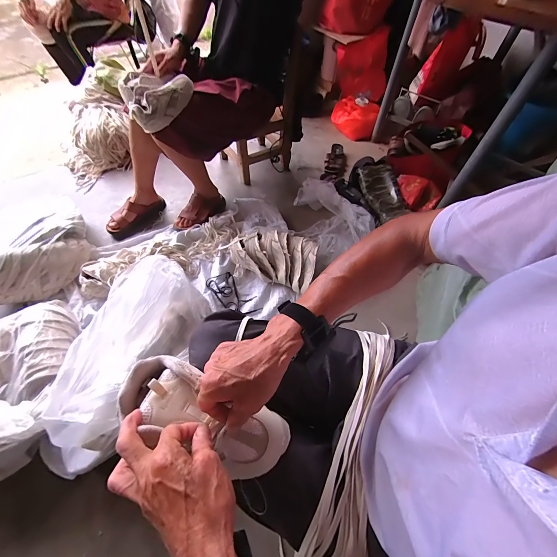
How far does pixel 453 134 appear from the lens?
1.328 m

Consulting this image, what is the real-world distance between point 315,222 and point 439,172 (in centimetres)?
62.5

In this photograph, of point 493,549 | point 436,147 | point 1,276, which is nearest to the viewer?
point 493,549

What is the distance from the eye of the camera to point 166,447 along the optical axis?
10.66 inches

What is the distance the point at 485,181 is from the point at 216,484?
182.4 centimetres

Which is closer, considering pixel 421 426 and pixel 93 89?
pixel 421 426

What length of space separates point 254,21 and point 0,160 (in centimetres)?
164.1

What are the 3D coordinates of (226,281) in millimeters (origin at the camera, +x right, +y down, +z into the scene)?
(-198, 10, 1076)

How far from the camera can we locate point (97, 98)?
1.386 meters

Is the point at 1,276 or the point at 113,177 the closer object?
the point at 1,276

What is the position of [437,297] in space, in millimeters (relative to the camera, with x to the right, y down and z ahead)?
(490, 57, 872)

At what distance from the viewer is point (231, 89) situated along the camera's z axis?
37.38 inches

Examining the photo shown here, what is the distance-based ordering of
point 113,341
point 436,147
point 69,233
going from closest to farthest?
point 113,341
point 69,233
point 436,147

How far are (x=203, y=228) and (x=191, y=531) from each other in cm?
106.1

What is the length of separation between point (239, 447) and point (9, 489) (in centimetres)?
81.5

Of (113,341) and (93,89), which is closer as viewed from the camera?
(113,341)

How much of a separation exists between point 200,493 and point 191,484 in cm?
1.1

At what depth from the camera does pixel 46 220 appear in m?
1.020

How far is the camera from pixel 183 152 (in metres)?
0.979

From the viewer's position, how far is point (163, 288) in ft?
2.534

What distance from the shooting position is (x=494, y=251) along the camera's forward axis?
25.6cm

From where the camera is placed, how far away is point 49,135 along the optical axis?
1.679m

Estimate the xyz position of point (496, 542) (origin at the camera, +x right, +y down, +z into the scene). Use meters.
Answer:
(0.133, 0.161, 0.173)
